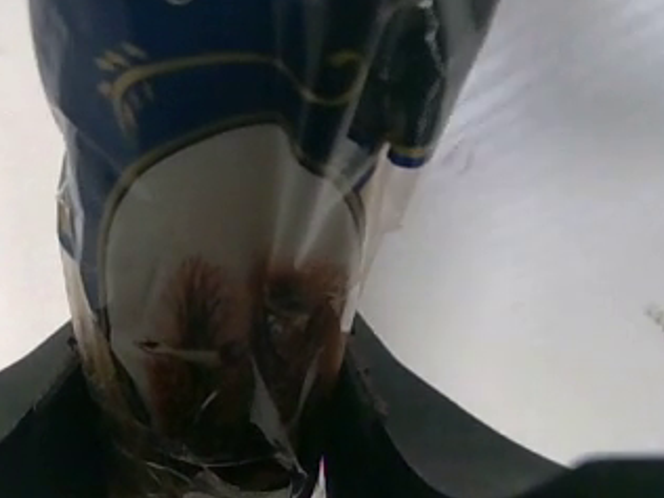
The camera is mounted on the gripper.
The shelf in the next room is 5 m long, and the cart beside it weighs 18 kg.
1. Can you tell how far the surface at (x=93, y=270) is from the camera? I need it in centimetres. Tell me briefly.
8.7 cm or so.
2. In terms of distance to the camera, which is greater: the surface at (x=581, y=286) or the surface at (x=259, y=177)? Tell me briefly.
The surface at (x=581, y=286).
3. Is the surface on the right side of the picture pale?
Yes, it is
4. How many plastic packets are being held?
One
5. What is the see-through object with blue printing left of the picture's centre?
A plastic packet
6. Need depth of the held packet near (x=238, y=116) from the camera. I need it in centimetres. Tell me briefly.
7.5 cm or so.
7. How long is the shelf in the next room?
5 m
